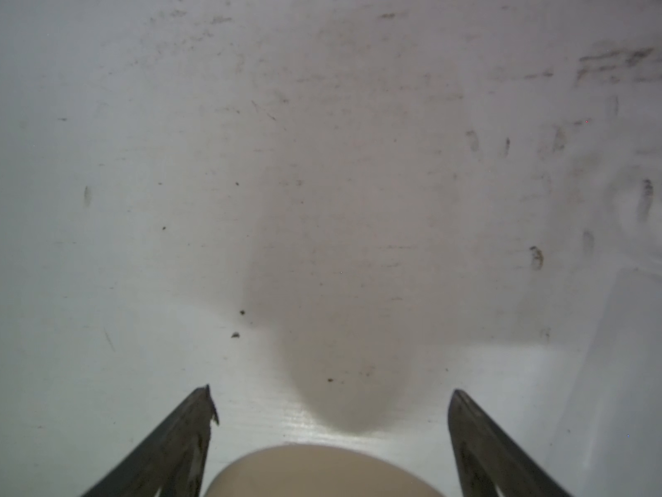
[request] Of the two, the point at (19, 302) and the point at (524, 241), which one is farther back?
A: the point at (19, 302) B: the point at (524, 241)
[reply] A
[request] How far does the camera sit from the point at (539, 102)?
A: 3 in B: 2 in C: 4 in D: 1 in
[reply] C
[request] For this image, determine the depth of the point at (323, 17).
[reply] 4 in
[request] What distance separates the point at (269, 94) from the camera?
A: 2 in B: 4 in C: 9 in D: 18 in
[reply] B
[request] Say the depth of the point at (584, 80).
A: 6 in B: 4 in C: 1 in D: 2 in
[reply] B
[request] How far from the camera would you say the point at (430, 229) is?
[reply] 4 in
